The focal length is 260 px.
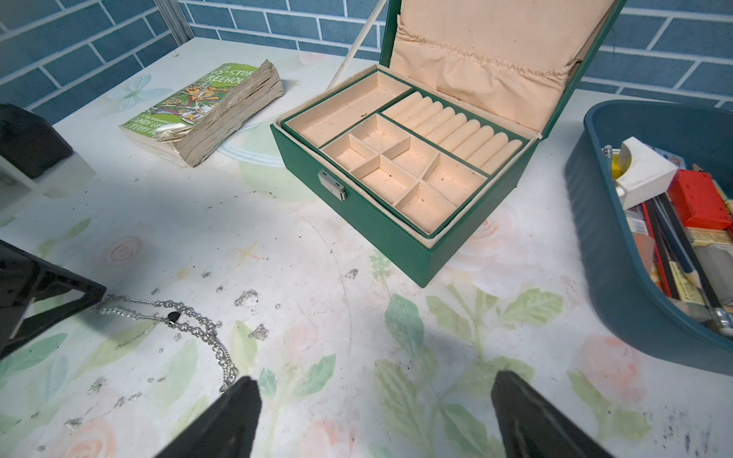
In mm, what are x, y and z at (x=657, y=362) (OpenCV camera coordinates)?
(227, 92, 202)

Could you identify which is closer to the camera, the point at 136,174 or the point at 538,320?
the point at 538,320

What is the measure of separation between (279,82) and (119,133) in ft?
0.868

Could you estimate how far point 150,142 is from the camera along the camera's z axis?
0.348 meters

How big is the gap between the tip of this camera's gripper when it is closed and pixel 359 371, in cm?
12.6

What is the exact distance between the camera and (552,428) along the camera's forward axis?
6.6 centimetres

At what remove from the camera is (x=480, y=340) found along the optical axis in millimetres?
218

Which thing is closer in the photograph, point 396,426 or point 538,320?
point 396,426

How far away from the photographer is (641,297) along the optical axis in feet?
0.570

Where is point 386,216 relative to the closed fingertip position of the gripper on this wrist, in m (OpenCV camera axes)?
(0.013, -0.067, 0.122)

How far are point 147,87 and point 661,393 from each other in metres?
0.796

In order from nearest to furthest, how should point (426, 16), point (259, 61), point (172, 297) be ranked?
point (172, 297)
point (426, 16)
point (259, 61)

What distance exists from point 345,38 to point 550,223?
1.615 ft

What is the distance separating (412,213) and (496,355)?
129 mm

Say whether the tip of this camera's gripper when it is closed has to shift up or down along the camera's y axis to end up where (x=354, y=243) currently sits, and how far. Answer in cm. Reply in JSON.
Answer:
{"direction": "up", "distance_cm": 4.5}

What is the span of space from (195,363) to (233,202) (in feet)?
0.568

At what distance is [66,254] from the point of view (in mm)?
287

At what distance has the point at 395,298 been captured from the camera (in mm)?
241

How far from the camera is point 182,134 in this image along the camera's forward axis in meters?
0.330

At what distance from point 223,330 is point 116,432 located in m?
0.093

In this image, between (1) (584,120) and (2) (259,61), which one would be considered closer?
(1) (584,120)

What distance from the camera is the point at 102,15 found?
493 mm

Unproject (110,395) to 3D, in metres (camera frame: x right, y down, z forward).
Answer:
(-0.211, 0.119, 0.209)

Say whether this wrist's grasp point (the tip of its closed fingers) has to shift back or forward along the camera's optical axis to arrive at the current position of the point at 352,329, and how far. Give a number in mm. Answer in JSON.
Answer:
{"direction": "forward", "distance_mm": 133}

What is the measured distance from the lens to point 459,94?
1.020 feet

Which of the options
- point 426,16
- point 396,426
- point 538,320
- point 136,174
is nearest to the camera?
point 396,426

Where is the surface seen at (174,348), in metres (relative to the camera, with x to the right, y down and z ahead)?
(-0.172, 0.091, 0.226)
